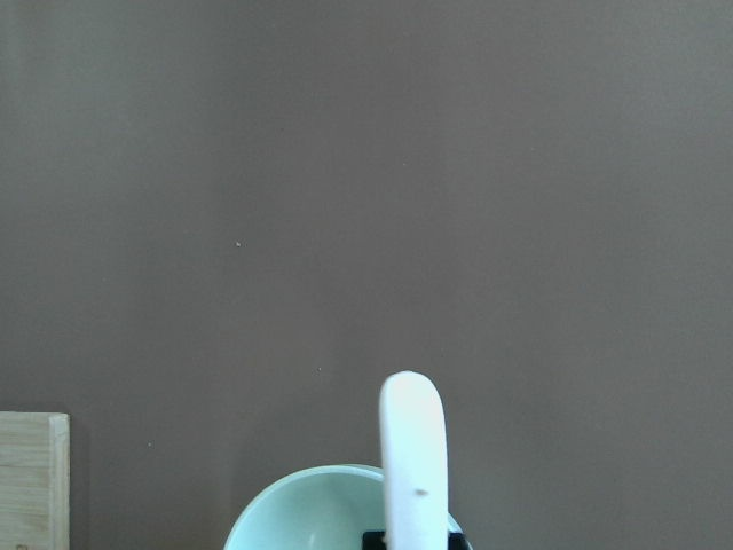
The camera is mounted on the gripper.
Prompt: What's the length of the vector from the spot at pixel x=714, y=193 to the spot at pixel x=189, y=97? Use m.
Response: around 0.318 metres

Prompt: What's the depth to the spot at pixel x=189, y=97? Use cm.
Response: around 36.0 centimetres

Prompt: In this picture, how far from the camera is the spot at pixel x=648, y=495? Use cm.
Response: around 25.9 centimetres

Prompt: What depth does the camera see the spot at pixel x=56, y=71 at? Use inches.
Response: around 15.7 inches

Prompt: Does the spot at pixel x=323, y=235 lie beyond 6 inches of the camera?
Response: yep

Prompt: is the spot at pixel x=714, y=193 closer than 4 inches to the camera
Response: nope

